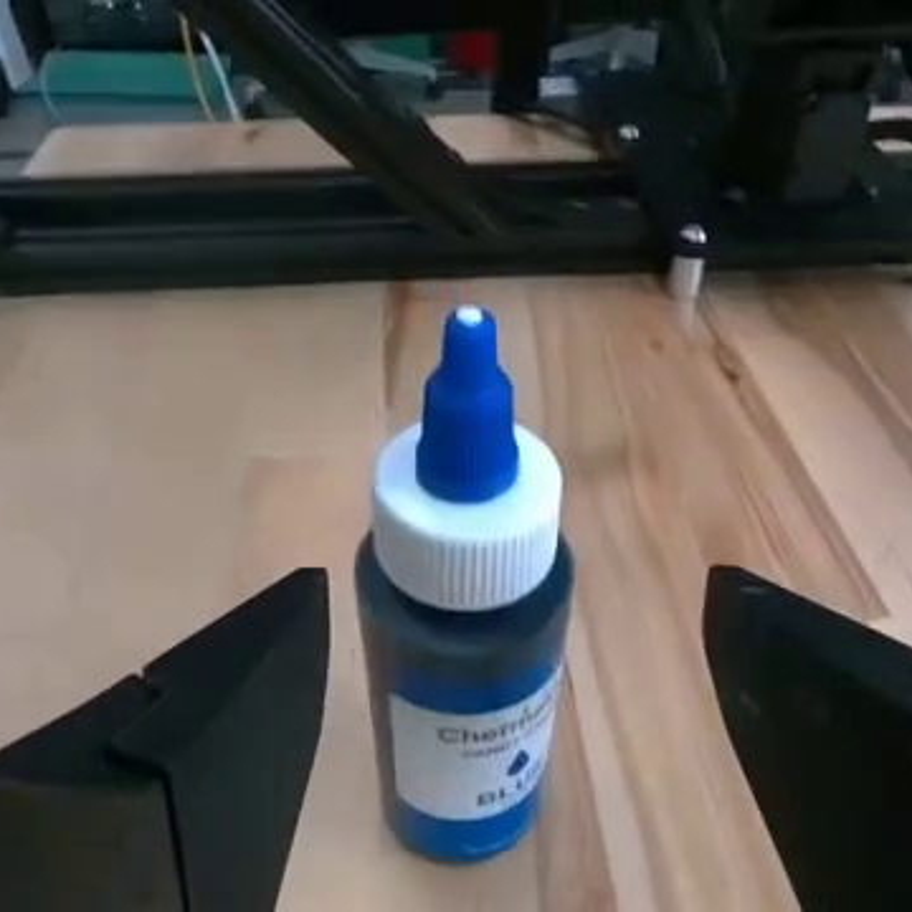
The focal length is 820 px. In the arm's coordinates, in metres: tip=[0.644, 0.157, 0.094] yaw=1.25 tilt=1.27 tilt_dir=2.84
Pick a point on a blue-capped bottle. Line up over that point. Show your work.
Blue-capped bottle: at (467, 553)
Spot straight below the gripper: (529, 658)
Gap right in the picture ~ -0.009 m
Gap up in the picture ~ 0.003 m
Picture right, in the arm's axes = (cos(yaw), sin(yaw)) = (cos(1.25), sin(1.25)) = (0.315, 0.949)
Picture up, in the arm's axes = (-sin(yaw), cos(yaw)) = (-0.949, 0.315)
Move = gap right * picture right + gap up * picture up = -0.009 * (0.315, 0.949) + 0.003 * (-0.949, 0.315) = (-0.006, -0.008) m
Goal = tip + move = (0.644, 0.157) + (-0.006, -0.008) = (0.638, 0.149) m
Length of the move = sqrt((-0.006)**2 + (-0.008)**2) = 0.010 m
Lined up to begin with (within 0.02 m)? 0.010 < 0.02, so yes
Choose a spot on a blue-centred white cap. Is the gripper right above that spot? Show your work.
Blue-centred white cap: at (467, 472)
Spot straight below the gripper: (529, 658)
Gap right in the picture ~ -0.008 m
Gap up in the picture ~ 0.009 m
Picture right, in the arm's axes = (cos(yaw), sin(yaw)) = (cos(1.25), sin(1.25)) = (0.315, 0.949)
Picture up, in the arm's axes = (-sin(yaw), cos(yaw)) = (-0.949, 0.315)
Move = gap right * picture right + gap up * picture up = -0.008 * (0.315, 0.949) + 0.009 * (-0.949, 0.315) = (-0.011, -0.005) m
Goal = tip + move = (0.644, 0.157) + (-0.011, -0.005) = (0.633, 0.152) m
Length of the move = sqrt((-0.011)**2 + (-0.005)**2) = 0.012 m
Lined up (within 0.02 m)? 0.012 < 0.02, so yes
